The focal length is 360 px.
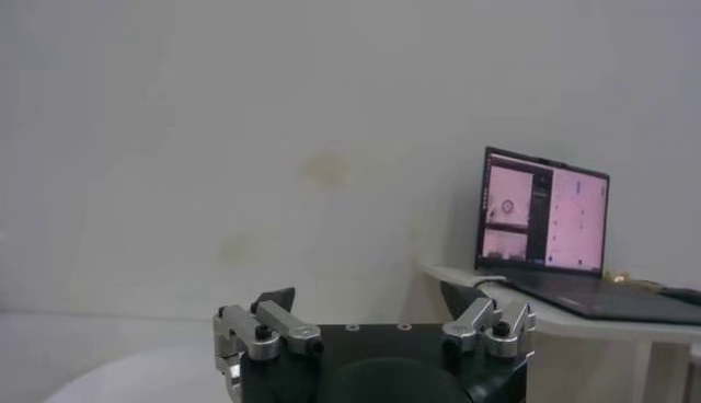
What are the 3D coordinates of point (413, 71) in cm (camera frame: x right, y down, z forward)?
(13.3, -30.1, 79.4)

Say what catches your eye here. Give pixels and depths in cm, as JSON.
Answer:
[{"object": "laptop", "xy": [542, 223], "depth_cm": 79.6}]

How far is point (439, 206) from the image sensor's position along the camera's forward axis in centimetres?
81.8

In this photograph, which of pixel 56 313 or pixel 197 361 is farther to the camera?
pixel 56 313

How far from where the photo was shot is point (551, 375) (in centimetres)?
85.7

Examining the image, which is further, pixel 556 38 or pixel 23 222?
pixel 556 38

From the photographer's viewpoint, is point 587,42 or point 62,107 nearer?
point 62,107

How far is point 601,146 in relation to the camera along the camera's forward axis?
3.122ft

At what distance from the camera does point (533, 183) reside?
0.794 metres

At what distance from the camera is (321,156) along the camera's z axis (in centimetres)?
74.3

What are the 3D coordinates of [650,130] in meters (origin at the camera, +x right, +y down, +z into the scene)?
(0.831, -0.217, 0.999)

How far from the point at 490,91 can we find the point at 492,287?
48.2 cm

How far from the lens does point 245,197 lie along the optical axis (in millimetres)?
702

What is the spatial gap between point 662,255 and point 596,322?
768mm

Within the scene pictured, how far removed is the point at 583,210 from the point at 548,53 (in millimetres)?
400

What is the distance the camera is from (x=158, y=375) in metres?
0.456

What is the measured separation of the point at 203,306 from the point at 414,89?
2.049 ft

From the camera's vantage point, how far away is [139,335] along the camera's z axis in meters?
0.571
